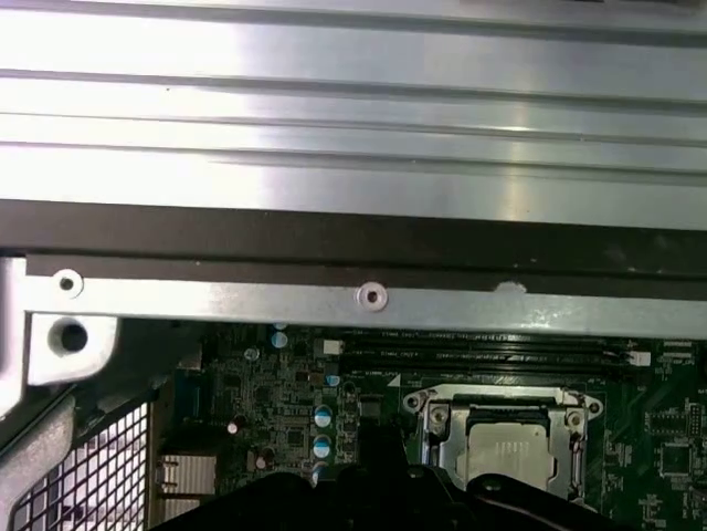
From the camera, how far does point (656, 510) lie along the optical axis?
0.23m

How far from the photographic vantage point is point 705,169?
0.792ft

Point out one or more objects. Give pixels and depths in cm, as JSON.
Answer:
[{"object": "cpu", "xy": [514, 455], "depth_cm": 21.6}]

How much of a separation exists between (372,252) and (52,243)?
0.05 meters

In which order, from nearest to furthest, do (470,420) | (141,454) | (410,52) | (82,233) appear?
(82,233) → (141,454) → (470,420) → (410,52)

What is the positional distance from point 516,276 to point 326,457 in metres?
0.17

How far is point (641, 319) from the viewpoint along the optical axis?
0.07 m

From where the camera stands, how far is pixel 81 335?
0.08 m

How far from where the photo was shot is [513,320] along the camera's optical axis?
7.4cm

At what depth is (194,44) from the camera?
0.23 metres

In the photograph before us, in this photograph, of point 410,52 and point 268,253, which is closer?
point 268,253

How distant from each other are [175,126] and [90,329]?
18.9 centimetres

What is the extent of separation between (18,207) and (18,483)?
54mm

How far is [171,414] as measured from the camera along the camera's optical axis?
20.4cm

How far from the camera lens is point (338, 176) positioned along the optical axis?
237 mm

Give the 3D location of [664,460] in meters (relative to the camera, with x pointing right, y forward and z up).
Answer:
(0.163, 0.226, -0.099)

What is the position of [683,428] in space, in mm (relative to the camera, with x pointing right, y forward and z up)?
(174, 227, -82)

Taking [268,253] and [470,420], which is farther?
[470,420]
